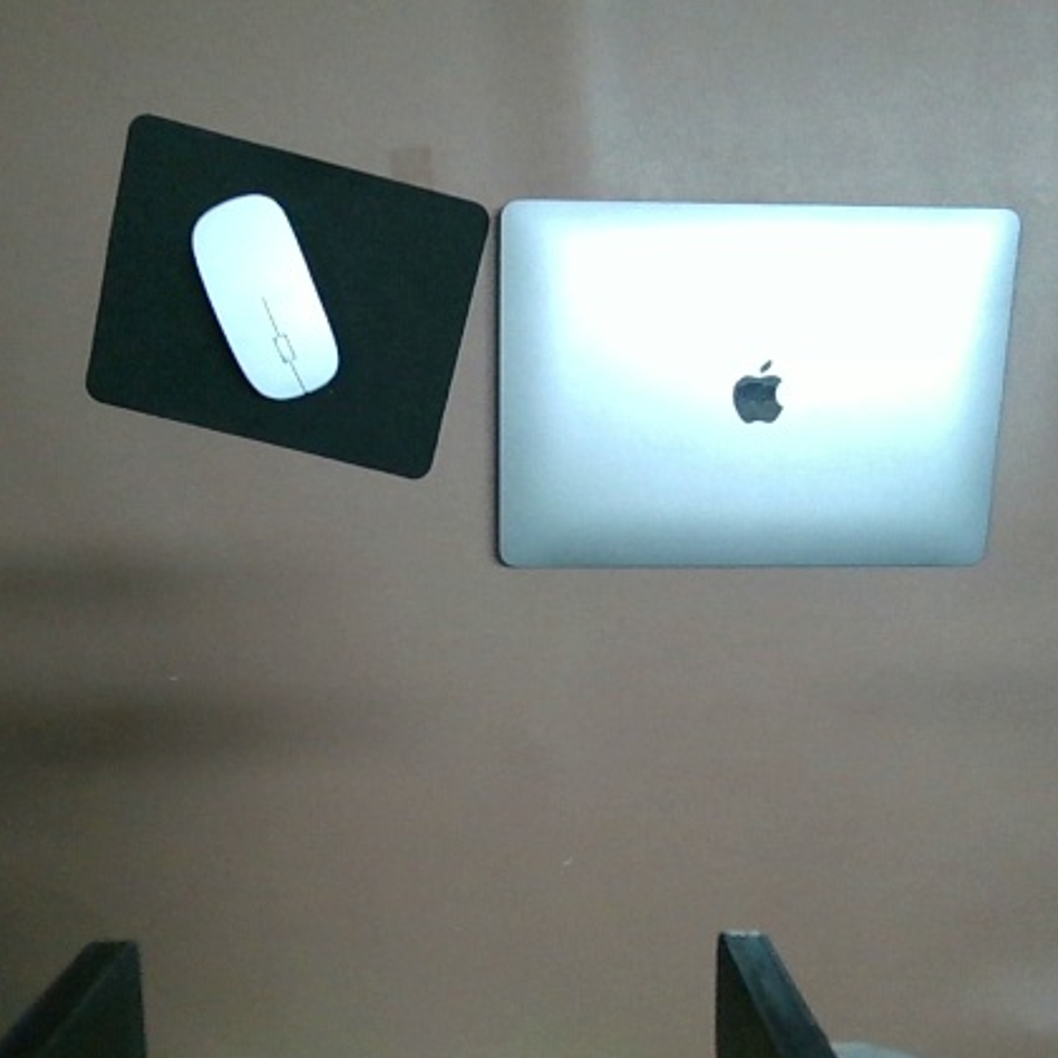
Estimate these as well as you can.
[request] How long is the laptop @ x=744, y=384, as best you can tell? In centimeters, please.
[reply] 30.2 cm
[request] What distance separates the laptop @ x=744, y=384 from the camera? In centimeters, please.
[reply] 57.7 cm
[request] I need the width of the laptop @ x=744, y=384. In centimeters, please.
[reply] 20.9 cm
